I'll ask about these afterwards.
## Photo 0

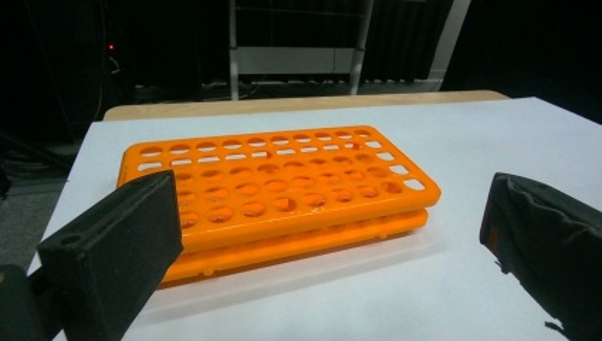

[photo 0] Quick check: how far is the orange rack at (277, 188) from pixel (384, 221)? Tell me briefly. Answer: approx 0.089 meters
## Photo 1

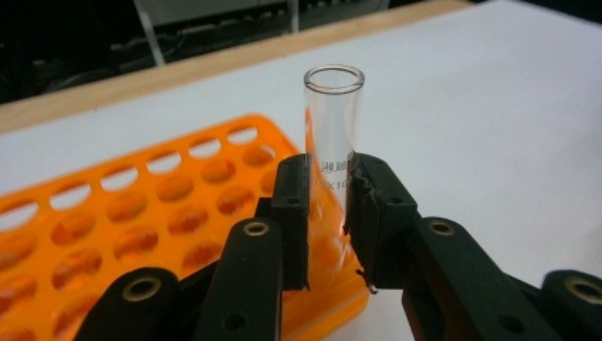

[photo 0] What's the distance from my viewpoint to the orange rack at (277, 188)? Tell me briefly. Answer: 0.240 meters or so.
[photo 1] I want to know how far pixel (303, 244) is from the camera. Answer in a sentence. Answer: It's roughly 0.080 meters from the lens.
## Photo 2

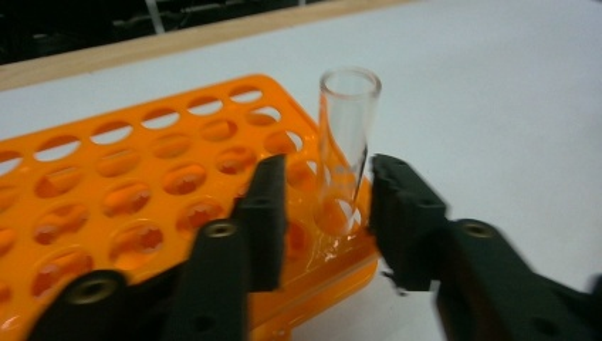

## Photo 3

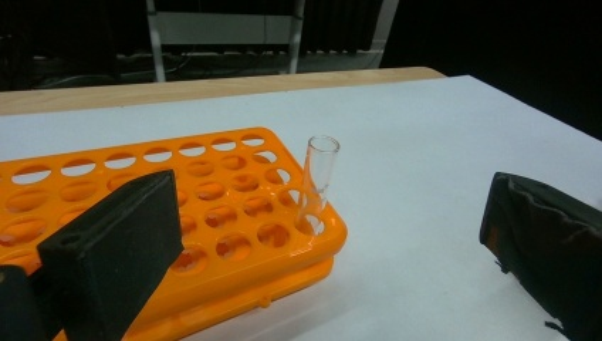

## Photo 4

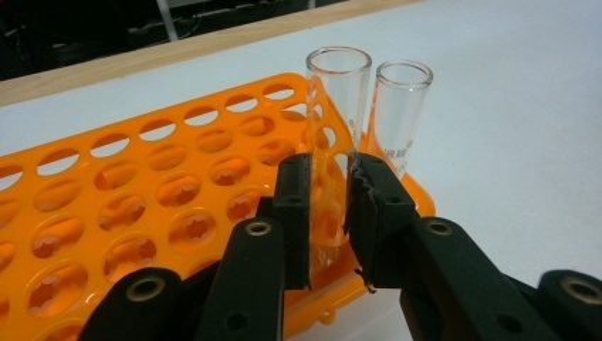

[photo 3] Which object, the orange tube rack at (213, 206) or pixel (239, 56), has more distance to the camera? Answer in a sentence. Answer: Pixel (239, 56) is farther.
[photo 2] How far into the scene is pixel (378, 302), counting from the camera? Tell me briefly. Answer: About 0.139 meters.
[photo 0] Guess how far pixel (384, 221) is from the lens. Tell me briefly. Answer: Looks like 0.247 meters.
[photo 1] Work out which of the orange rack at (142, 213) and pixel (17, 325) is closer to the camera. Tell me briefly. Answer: Pixel (17, 325).
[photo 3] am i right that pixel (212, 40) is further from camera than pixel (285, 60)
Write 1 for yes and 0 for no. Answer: 0
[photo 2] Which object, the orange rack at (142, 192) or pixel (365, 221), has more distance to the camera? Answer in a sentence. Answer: The orange rack at (142, 192) is farther.
